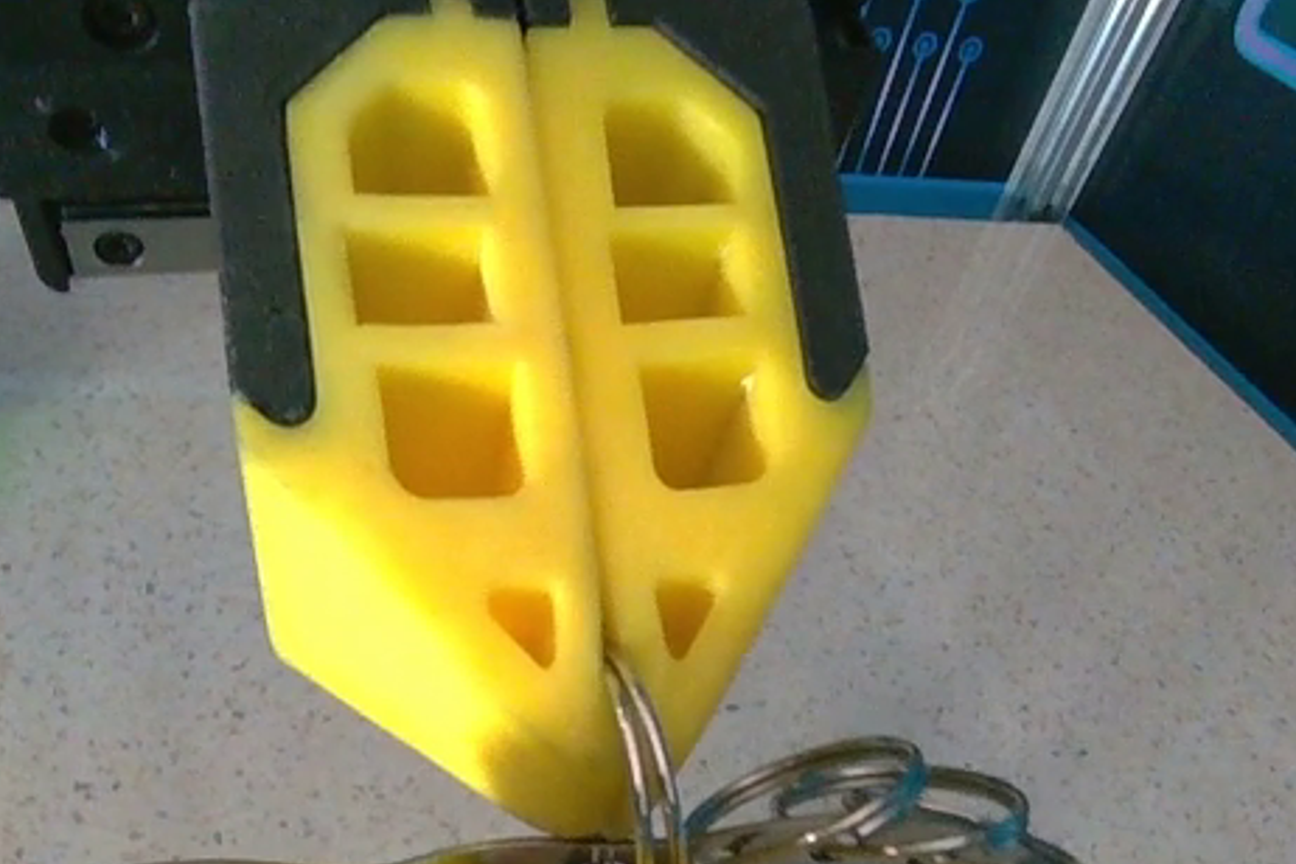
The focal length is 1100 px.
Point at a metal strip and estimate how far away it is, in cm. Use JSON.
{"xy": [1070, 152], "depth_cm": 82.7}
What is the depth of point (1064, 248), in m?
0.776
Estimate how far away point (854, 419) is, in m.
0.090
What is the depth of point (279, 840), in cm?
34.6
